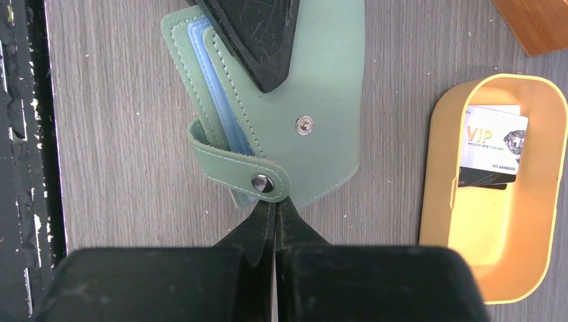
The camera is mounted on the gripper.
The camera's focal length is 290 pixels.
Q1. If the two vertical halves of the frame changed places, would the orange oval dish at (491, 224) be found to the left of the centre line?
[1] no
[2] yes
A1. 2

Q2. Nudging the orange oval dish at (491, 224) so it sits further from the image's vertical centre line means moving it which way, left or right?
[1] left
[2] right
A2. 2

